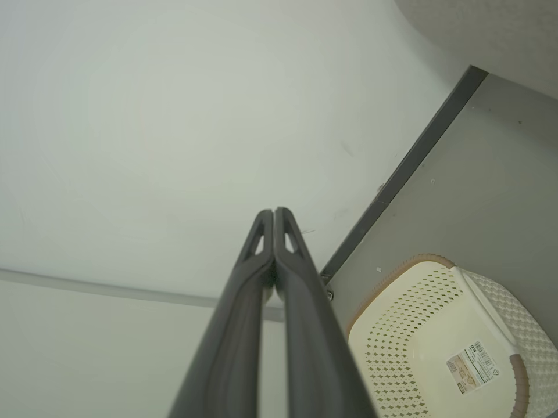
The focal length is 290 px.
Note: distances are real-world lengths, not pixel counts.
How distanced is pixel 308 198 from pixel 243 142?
0.21 m

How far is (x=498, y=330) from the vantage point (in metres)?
0.31

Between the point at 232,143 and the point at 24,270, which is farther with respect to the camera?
the point at 24,270

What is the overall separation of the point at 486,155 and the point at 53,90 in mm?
764

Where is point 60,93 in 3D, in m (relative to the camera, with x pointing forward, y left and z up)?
(0.459, 0.376, 0.201)

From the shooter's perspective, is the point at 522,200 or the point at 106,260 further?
the point at 106,260

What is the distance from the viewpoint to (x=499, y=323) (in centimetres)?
32.3

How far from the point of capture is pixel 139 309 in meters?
0.77

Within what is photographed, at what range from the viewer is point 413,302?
1.703ft

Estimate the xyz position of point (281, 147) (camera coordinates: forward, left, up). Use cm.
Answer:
(59.0, -0.4, 12.6)

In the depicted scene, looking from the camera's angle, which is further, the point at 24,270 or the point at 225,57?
the point at 24,270

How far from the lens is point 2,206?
582 millimetres

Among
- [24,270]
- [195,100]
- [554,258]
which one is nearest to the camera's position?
[554,258]

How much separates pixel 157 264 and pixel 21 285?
0.35m

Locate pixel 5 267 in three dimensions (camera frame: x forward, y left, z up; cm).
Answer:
(69.4, 72.7, -15.8)

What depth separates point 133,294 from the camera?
79.6cm

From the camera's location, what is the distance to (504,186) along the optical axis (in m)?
0.48

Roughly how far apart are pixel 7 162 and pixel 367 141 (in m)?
0.73

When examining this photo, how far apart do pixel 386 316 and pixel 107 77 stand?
64.6 centimetres

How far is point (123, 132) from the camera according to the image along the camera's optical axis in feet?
1.71

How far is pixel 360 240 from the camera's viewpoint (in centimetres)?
80.2

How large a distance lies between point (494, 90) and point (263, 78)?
418mm

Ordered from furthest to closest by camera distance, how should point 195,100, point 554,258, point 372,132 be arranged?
point 372,132 → point 195,100 → point 554,258
